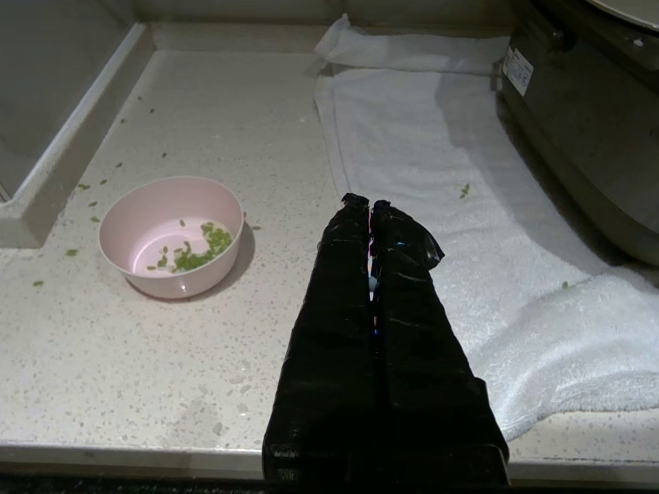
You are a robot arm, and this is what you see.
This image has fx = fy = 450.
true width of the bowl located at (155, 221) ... 4.5 inches
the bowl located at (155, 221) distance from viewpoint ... 16.5 inches
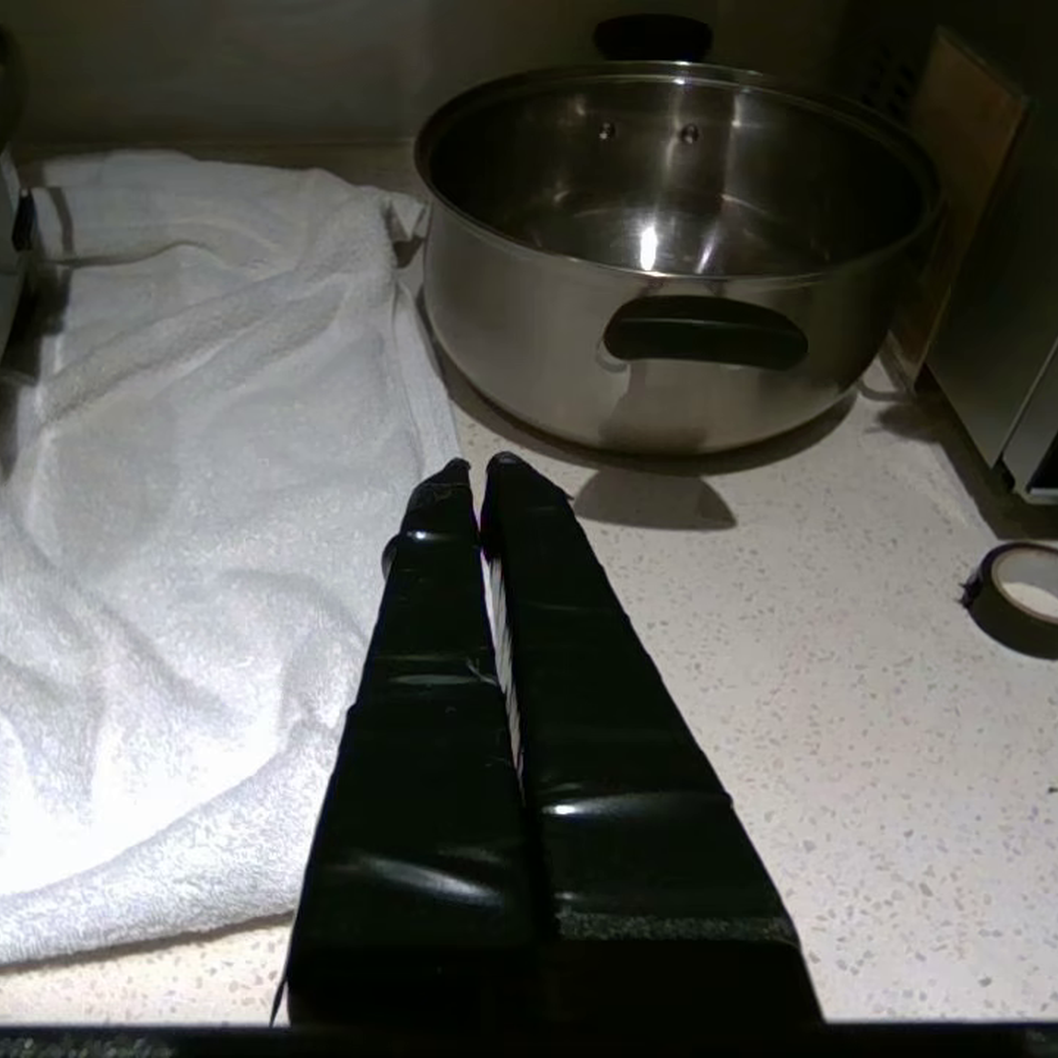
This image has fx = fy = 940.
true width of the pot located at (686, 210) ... 8.5 inches
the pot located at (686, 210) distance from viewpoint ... 22.2 inches
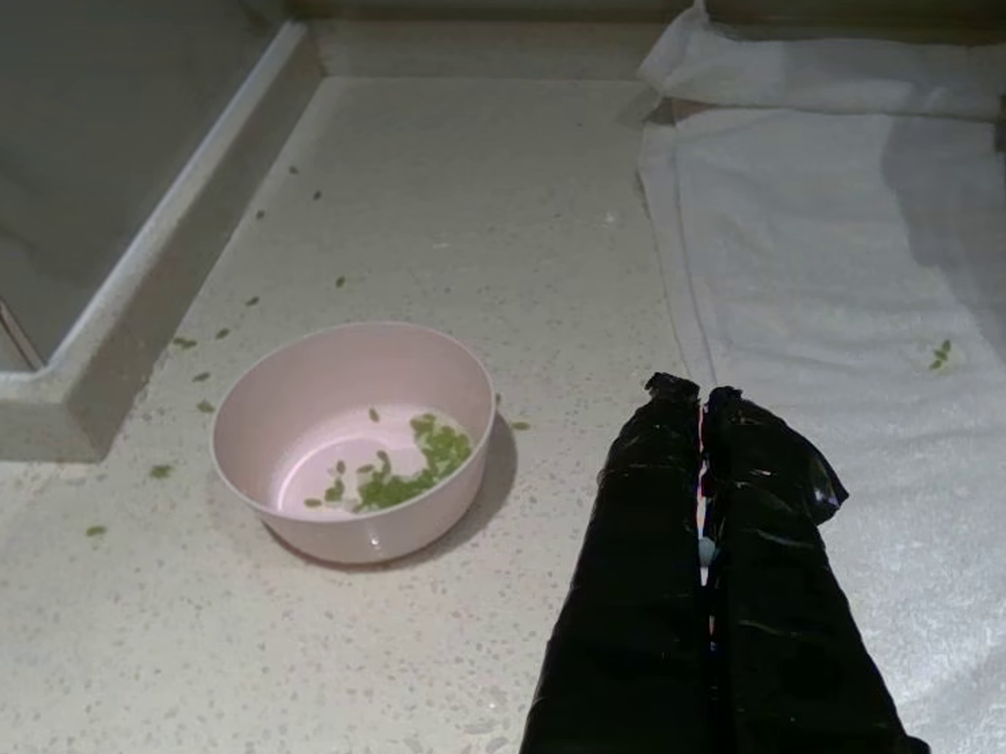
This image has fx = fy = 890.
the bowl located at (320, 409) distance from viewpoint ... 16.5 inches
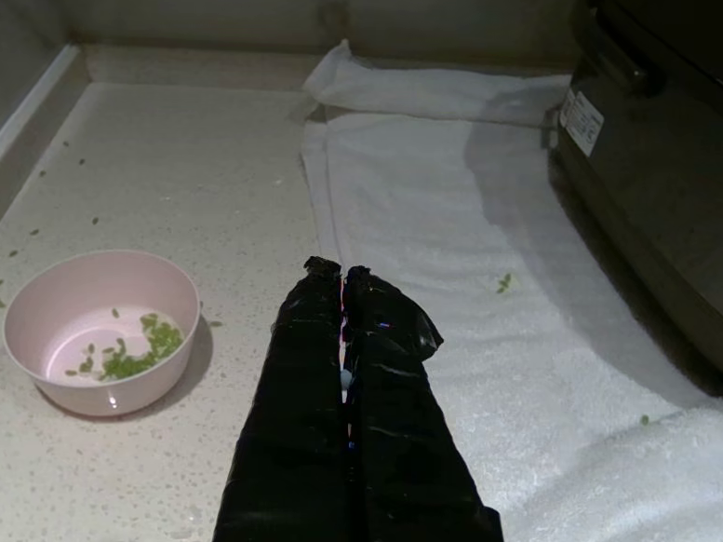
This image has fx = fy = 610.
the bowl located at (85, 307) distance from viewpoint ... 16.6 inches
